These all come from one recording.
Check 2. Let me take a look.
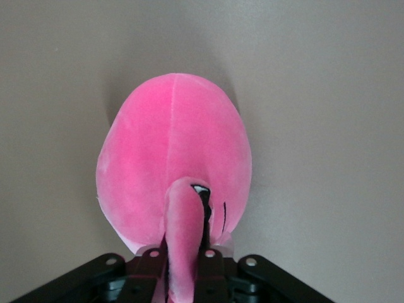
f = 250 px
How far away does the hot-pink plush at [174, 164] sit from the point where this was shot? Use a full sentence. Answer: The distance from the camera to the hot-pink plush at [174, 164] is 156 millimetres.
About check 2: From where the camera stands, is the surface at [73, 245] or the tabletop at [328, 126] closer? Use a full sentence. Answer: Between the surface at [73, 245] and the tabletop at [328, 126], the lens is nearest to the tabletop at [328, 126].
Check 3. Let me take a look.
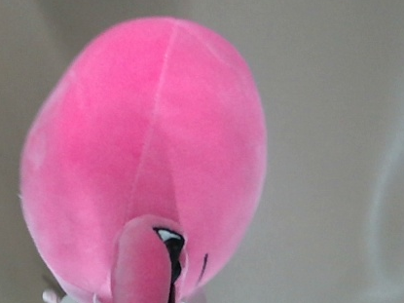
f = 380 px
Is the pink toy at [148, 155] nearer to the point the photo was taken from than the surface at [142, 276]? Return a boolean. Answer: false
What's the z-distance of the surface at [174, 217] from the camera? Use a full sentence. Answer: The camera sees the surface at [174, 217] at a depth of 157 millimetres.
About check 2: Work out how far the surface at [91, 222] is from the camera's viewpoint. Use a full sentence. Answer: The surface at [91, 222] is at a depth of 350 millimetres.
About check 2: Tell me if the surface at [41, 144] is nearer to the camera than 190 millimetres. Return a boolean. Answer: false
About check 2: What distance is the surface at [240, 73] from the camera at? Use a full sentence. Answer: The surface at [240, 73] appears at a camera distance of 256 millimetres.
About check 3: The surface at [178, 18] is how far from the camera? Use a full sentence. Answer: The estimated depth of the surface at [178, 18] from the camera is 413 millimetres.
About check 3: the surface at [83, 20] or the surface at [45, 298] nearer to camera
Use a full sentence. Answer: Between the surface at [83, 20] and the surface at [45, 298], the lens is nearest to the surface at [83, 20].
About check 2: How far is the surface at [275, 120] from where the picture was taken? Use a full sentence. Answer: As far as I can tell, the surface at [275, 120] is 269 millimetres from the camera.
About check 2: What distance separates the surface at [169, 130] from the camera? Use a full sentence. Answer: The z-distance from the camera to the surface at [169, 130] is 164 millimetres.
